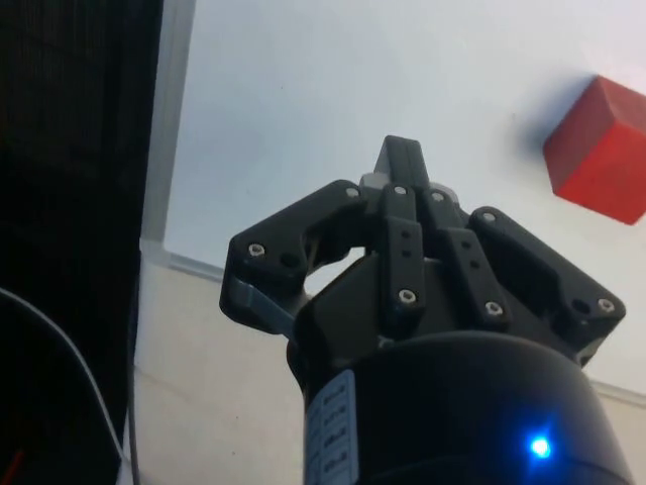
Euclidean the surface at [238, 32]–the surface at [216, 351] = 31.0 centimeters.
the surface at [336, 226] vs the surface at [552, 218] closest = The surface at [336, 226].
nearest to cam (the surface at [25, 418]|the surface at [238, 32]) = The surface at [238, 32].
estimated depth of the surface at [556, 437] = 10.3 centimeters.
